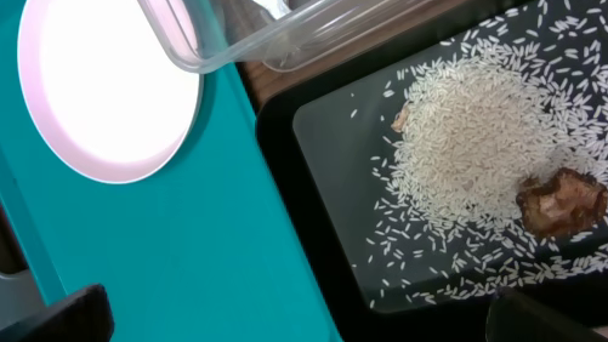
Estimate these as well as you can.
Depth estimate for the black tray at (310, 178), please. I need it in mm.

Roughly 292 millimeters.

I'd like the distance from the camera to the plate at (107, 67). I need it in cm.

32.7 centimeters, roughly.

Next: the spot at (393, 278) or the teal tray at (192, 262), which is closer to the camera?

The nearer one is the spot at (393, 278).

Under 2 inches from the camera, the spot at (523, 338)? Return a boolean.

False

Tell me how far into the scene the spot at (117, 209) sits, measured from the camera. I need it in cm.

Depth: 36.3 centimeters.

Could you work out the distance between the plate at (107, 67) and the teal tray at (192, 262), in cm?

Approximately 18.3 centimeters.

